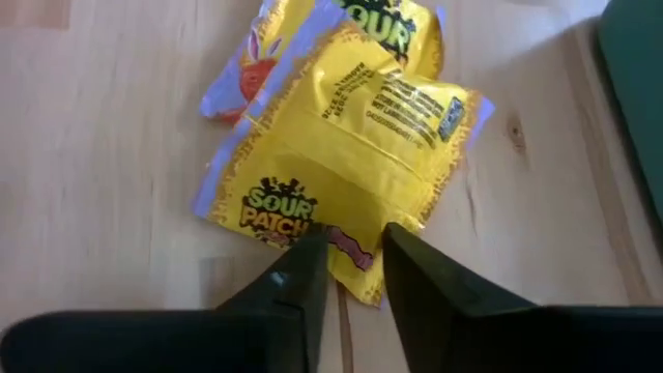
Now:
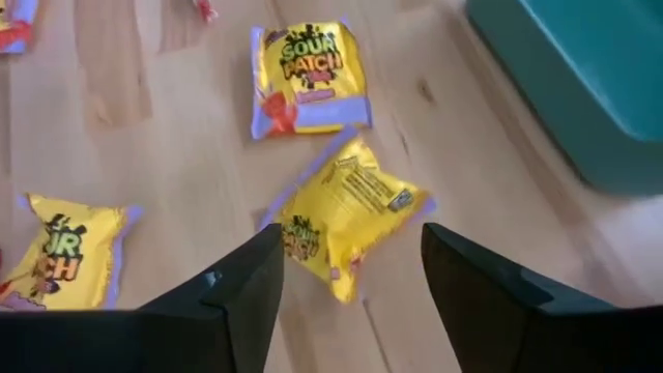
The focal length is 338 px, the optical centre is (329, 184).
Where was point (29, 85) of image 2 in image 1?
out of view
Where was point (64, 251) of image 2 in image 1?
out of view
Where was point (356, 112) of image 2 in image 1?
hidden
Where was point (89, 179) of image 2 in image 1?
out of view
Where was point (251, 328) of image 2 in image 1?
on the gripper
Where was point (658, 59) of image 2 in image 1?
out of view
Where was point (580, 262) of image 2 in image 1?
out of view
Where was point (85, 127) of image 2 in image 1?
out of view
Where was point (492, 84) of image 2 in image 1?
[603, 151]
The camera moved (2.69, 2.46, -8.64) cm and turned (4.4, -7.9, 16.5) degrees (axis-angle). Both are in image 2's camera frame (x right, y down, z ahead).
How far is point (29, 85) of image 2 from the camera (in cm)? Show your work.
Match in image 1: out of view, so can't triangulate
Depth by eye ≈ 22.0 cm
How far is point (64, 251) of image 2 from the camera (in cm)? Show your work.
Match in image 1: out of view, so can't triangulate
Depth by eye ≈ 15.8 cm
